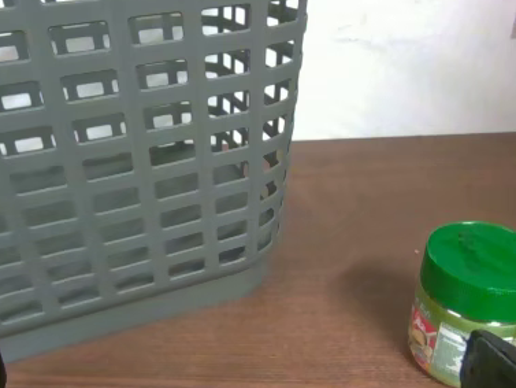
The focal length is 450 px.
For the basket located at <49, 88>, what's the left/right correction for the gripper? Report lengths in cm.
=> Should be 8.8 centimeters to the left.
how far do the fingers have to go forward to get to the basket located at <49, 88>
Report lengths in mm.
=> 137 millimeters ahead.
